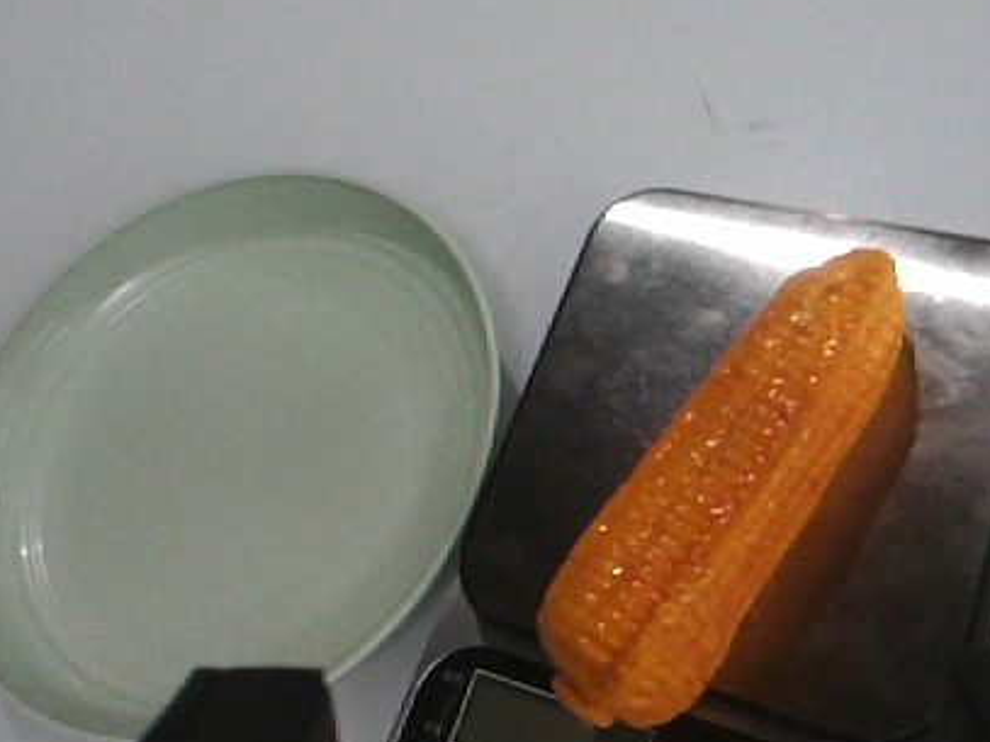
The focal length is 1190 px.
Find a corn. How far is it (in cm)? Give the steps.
Location: (657, 582)
Edge pixels: (580, 713), (869, 251)
Span in the image = √((869 − 580)² + (713 − 251)²) = 545 px
Real span ≈ 13.3 cm
Depth = focal length × real span ÷ span in the image = 1190 × 13.3 ÷ 545 = 29.0 cm
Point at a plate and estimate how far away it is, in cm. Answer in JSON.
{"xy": [220, 453], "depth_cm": 40.2}
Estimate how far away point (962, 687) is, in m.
0.116
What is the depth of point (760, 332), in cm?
29.4
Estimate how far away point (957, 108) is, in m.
0.390
